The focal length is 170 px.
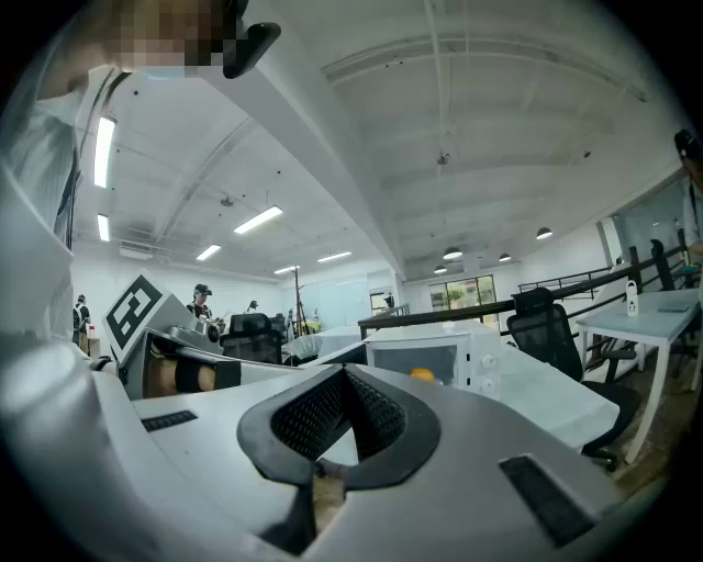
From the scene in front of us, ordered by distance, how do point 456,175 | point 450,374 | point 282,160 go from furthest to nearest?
1. point 456,175
2. point 282,160
3. point 450,374

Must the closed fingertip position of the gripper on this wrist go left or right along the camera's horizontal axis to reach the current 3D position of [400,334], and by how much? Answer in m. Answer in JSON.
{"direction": "right", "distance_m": 0.188}

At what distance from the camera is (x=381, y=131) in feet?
6.106

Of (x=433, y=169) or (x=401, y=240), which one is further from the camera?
(x=401, y=240)

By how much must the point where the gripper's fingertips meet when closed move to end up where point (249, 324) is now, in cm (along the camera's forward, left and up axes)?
(105.0, 77.2, -27.7)

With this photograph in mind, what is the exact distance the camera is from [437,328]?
1.822ft

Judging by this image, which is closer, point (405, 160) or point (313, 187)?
point (405, 160)

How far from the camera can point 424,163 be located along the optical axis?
2.421 metres

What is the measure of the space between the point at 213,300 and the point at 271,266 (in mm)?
2274

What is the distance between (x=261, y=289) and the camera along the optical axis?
5.273m

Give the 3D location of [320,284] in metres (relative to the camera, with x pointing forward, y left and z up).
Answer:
(5.527, 1.020, -0.101)

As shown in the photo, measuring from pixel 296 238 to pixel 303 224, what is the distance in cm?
72.8

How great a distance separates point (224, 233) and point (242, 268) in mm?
1440

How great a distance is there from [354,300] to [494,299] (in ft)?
15.986

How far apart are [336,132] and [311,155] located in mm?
456

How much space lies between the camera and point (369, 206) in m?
1.848

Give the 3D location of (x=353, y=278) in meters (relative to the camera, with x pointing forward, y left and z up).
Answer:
(5.348, -0.082, 0.116)

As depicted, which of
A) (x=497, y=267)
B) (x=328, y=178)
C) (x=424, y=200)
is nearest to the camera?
(x=328, y=178)

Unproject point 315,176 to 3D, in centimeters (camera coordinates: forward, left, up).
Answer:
(116.2, 27.2, 82.9)

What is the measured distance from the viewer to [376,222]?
209.8 centimetres

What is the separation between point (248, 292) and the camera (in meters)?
4.904

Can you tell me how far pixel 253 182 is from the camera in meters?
2.433

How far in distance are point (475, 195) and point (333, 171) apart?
12.242 feet

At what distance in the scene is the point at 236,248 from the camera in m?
4.361

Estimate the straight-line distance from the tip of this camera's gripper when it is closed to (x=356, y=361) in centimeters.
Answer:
40.7

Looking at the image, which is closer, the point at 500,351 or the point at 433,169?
the point at 500,351

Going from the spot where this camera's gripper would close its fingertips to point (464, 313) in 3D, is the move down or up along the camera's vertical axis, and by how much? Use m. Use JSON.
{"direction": "down", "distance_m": 0.168}
